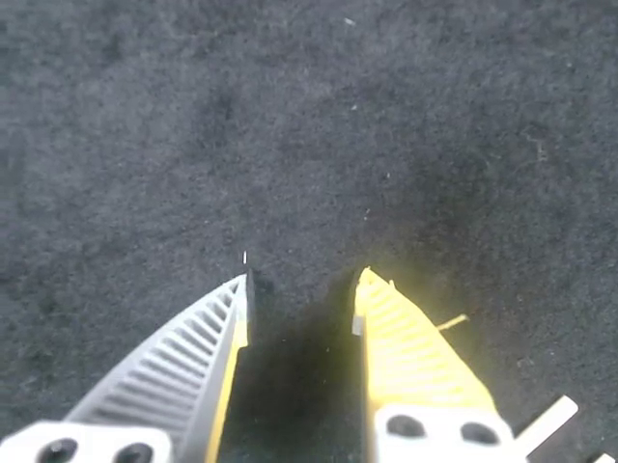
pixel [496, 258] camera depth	131 millimeters.
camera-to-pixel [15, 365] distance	122 millimeters.
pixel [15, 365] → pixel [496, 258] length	141 millimeters.
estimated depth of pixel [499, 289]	134 millimeters.
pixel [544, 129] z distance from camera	124 millimeters.
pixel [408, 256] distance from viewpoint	128 millimeters.
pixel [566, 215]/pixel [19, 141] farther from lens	Pixel [566, 215].
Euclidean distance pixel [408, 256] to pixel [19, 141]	106 millimeters.
